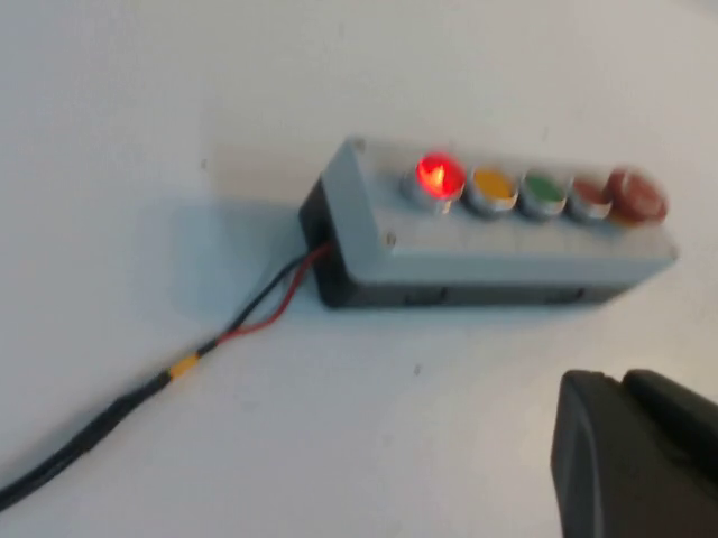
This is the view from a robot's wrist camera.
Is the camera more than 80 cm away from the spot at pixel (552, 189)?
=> No
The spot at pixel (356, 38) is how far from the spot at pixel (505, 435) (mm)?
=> approx 281 mm
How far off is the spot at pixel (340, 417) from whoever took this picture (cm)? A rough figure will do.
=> It's about 32 cm away.
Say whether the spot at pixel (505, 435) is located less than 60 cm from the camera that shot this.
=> Yes
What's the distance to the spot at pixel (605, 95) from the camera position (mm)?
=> The spot at pixel (605, 95) sits about 548 mm away.
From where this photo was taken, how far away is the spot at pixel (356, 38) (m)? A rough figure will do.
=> About 0.47 m.
